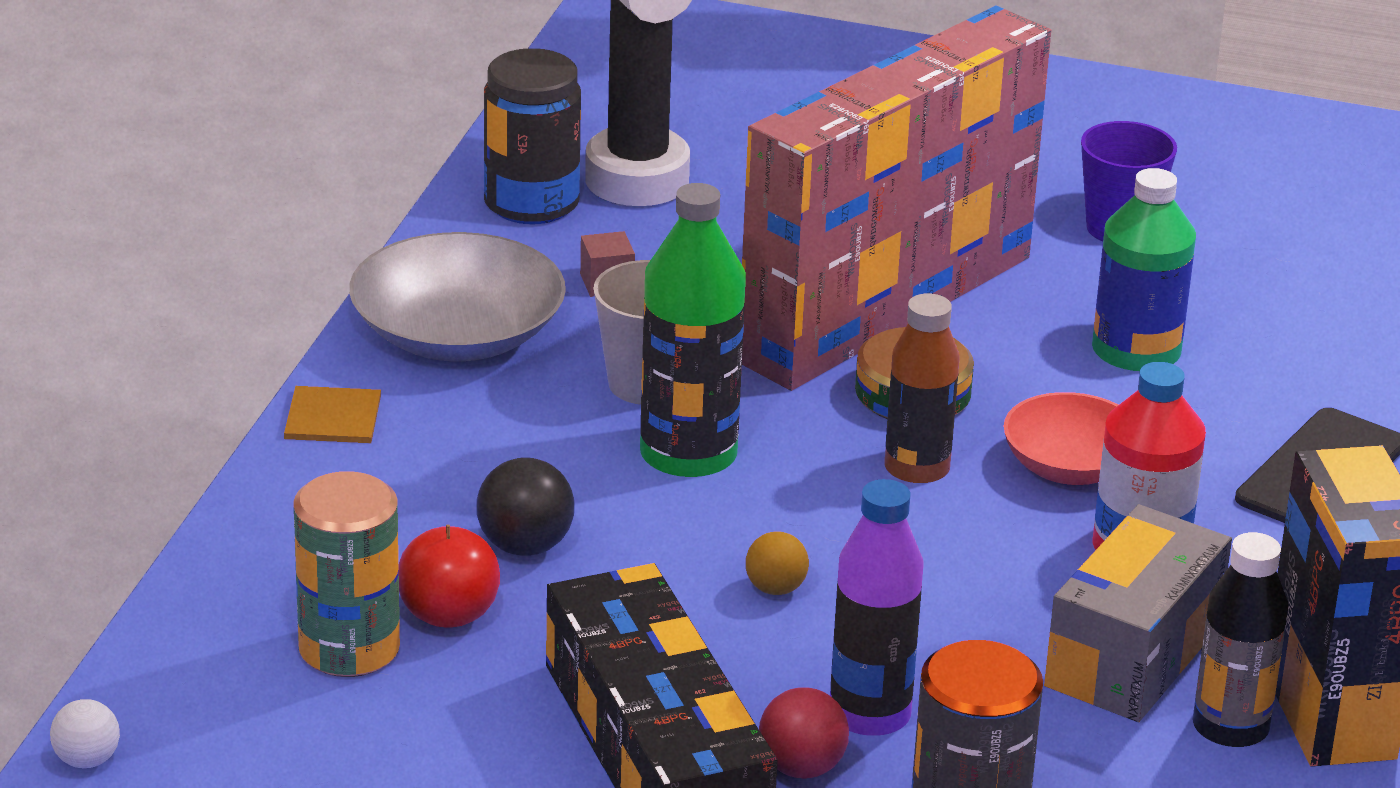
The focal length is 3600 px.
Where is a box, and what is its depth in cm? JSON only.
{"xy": [649, 686], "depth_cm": 222.5}
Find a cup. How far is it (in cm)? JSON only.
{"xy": [1119, 165], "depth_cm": 277.7}
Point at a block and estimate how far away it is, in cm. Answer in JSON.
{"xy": [602, 255], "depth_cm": 272.1}
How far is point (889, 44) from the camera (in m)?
3.098
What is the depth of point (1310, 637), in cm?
226.9
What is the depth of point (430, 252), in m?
2.725
